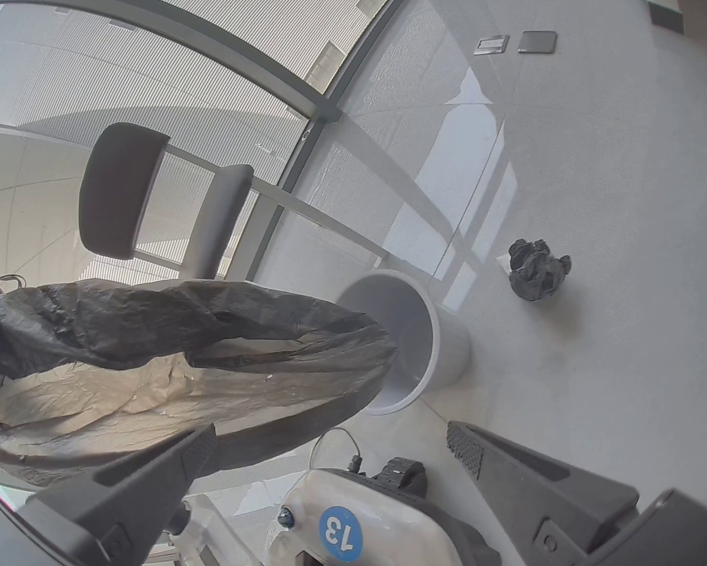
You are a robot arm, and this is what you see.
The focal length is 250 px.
Need depth of point (459, 184) from the camera. Answer in a sentence. Answer: Its depth is about 60.4 centimetres.
If I'm looking through this camera, how far away is point (457, 282)? Tell me briefly. Answer: Somewhere near 55.0 centimetres.
what depth is point (290, 115) at
Answer in a sentence. Answer: I'd say 111.2 centimetres.
Give the depth of point (134, 168) relative to the camera. Answer in a sentence. Answer: The camera is 48.4 centimetres from point (134, 168).
how far away is point (296, 521) from the camera in this shot
Tell me briefly. Answer: Roughly 32.9 centimetres.
